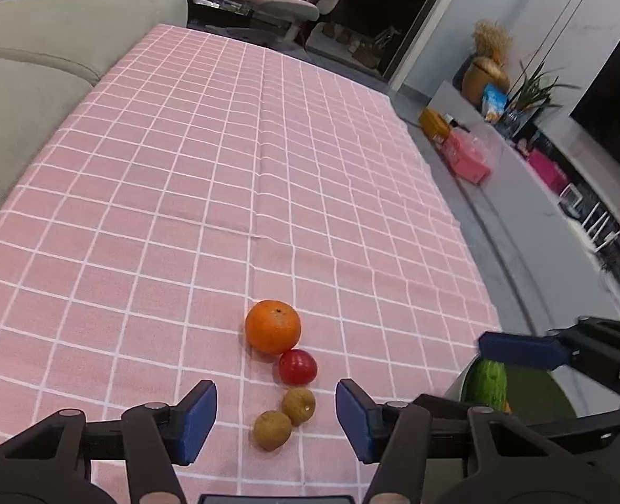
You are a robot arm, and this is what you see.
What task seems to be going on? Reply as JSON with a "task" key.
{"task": "picking up produce from the table and putting it in a container"}
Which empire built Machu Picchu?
The Inca Empire
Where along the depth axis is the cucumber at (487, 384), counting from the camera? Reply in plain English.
Judging by eye, the cucumber at (487, 384) is 10.7 inches from the camera.
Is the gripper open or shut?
The gripper is open.
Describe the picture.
A gripper reaches over a table with a pink and white checked cloth, where some small round fruits lie near a green container, with a sofa and a cluttered ledge in the background.
